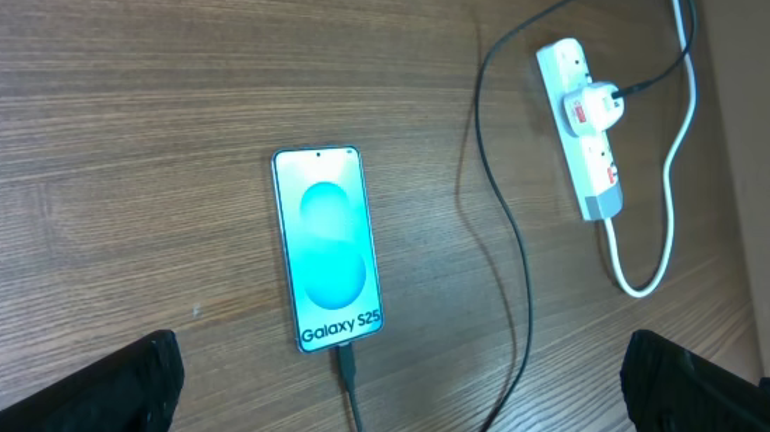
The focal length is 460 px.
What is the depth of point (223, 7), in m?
0.318
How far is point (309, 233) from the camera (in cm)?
32.8
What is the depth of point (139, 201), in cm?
27.7
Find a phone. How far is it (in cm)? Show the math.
Position in the image: (319, 176)
Endpoints: (315, 148), (341, 343)
Apparent size = sqrt((341 - 315)**2 + (343 - 148)**2) = 197 px
Actual size ~ 14.4 cm
Depth = focal length * actual size / apparent size = 460 * 14.4 / 197 = 33.6 cm
